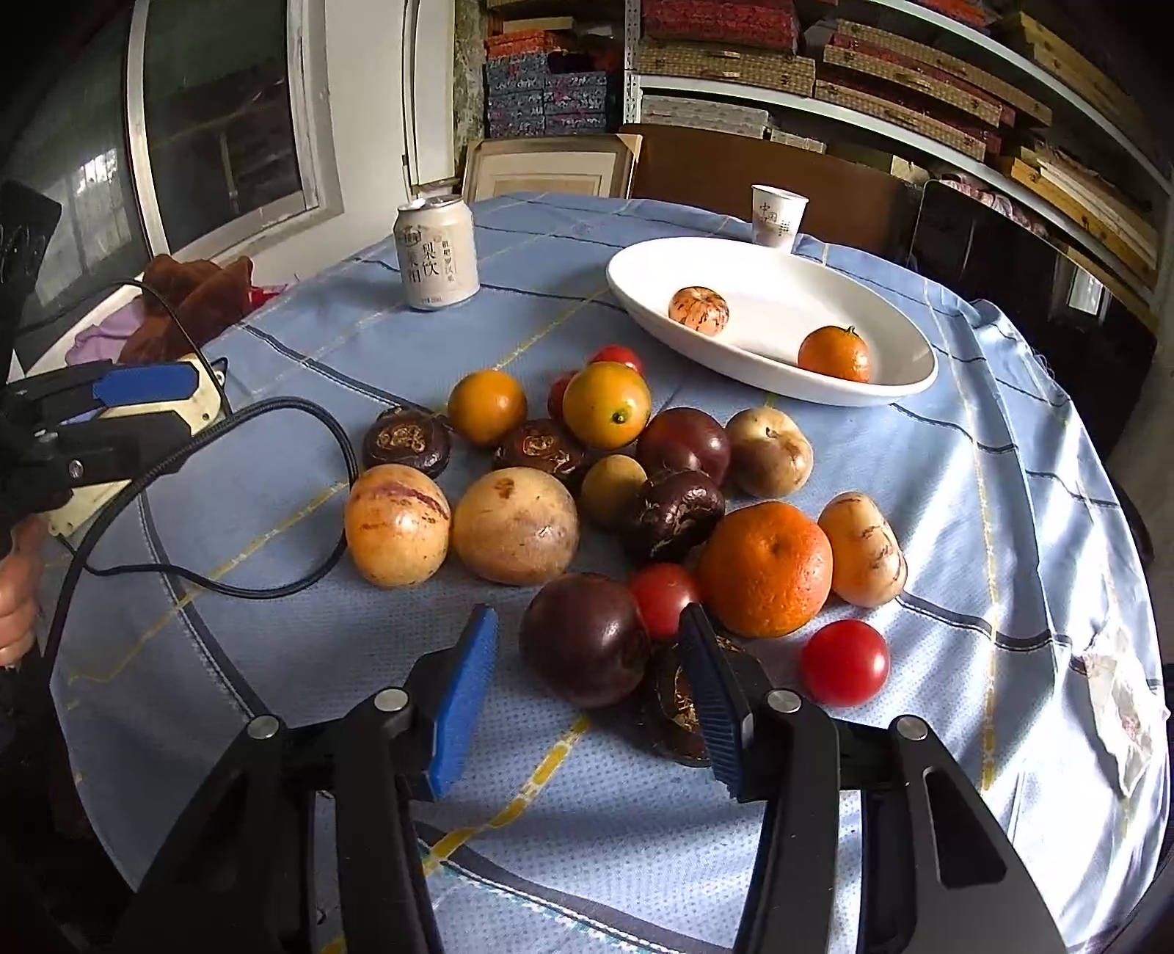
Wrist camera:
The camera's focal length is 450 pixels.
<question>Which has the lower depth value, the dark purple fruit at 584,639 or the white oval plate at 903,368?
(A) the white oval plate (B) the dark purple fruit</question>
<answer>B</answer>
<question>How broad is the dark purple fruit at 584,639?
(A) 0.03 metres (B) 0.06 metres (C) 0.15 metres (D) 0.09 metres</question>
<answer>A</answer>
